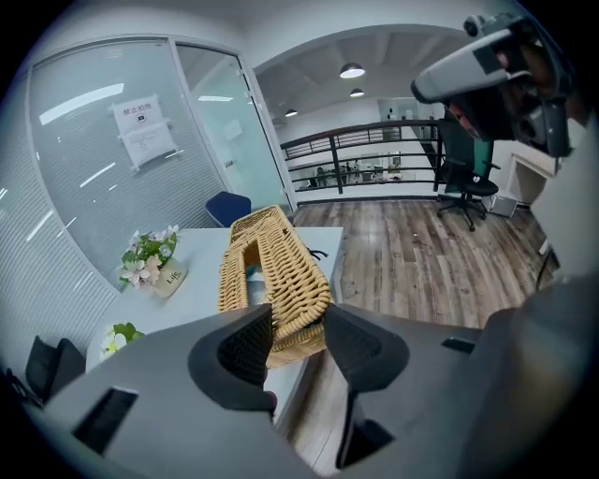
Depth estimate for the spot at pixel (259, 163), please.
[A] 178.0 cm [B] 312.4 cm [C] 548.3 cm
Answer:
A
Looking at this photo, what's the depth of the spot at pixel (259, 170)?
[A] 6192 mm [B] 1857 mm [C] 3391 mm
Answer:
B
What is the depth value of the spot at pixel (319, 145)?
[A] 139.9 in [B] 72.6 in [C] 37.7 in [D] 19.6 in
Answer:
B
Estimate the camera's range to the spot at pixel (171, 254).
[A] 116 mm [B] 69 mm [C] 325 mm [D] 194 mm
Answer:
C
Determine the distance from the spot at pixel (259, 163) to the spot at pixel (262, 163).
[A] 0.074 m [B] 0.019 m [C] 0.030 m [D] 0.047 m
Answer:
D
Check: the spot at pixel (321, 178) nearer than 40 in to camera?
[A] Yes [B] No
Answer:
B
